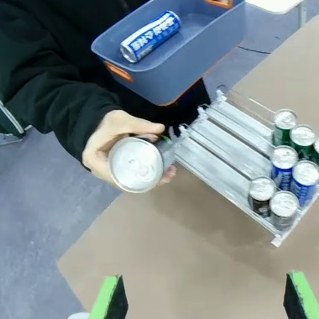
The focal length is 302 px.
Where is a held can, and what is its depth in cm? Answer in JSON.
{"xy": [136, 163], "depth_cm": 28.3}
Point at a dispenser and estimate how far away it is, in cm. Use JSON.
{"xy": [221, 142], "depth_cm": 77.0}
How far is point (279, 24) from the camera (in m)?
2.186
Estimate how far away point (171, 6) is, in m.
0.601
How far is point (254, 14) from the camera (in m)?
2.285
